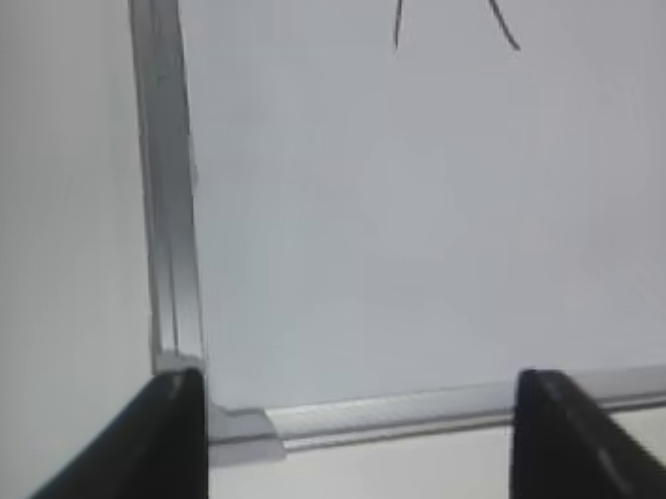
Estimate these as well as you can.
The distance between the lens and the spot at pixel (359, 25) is 15.4 inches.
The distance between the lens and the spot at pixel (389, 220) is 15.4 inches.
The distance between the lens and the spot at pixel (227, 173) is 14.8 inches.
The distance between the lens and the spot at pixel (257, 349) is 14.8 inches.
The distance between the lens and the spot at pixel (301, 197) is 15.1 inches.
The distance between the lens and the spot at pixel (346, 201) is 15.2 inches.
